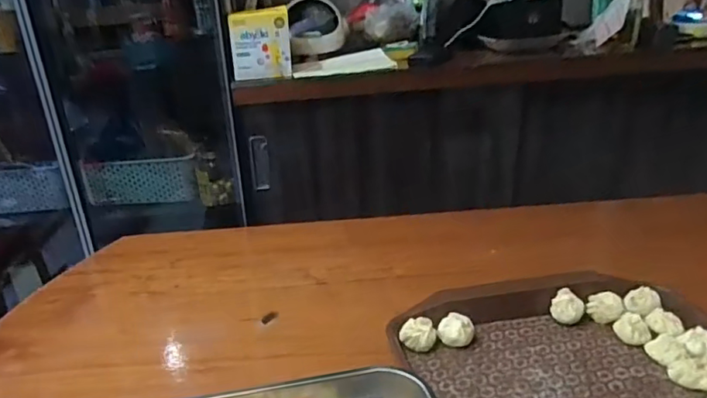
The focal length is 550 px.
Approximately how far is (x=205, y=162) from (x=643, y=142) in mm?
1240

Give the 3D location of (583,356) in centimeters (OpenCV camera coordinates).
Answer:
(20.9, 14.6, 51.2)

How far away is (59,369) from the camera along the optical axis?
1.637 ft

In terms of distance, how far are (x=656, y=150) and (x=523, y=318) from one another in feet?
4.293

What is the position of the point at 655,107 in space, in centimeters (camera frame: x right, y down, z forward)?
(82.0, -24.5, 161.4)

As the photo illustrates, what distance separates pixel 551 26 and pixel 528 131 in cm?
27.4

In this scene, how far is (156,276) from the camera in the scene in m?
0.688

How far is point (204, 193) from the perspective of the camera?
1.531 metres

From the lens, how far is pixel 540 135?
160.6 centimetres

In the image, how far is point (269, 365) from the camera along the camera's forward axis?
51.8cm

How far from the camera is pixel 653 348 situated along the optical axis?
1.687ft

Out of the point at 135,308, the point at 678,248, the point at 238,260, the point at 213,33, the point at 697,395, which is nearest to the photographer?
the point at 697,395

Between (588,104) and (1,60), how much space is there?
6.023ft

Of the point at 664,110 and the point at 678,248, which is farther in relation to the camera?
the point at 664,110

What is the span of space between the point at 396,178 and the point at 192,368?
3.564 feet

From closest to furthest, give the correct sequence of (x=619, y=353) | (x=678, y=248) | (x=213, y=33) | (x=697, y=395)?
(x=697, y=395) < (x=619, y=353) < (x=678, y=248) < (x=213, y=33)

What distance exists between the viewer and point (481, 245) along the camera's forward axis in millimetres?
726

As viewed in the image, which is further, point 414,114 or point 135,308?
point 414,114

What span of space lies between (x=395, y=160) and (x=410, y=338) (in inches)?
40.19

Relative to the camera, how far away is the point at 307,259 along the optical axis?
718mm

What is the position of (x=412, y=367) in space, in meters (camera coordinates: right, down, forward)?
(0.053, 0.156, 0.500)

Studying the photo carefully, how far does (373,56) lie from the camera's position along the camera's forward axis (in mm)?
1506

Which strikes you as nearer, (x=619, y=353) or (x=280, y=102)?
(x=619, y=353)
